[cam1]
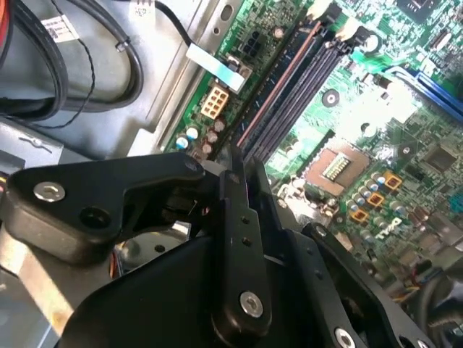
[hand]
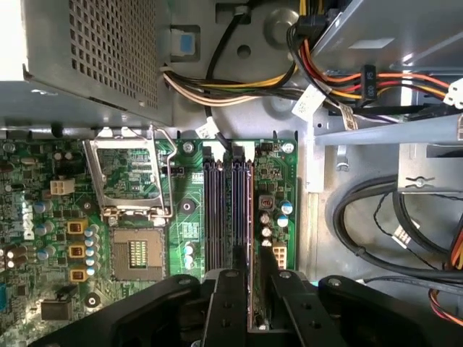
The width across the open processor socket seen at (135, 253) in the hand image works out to 1.5 inches.
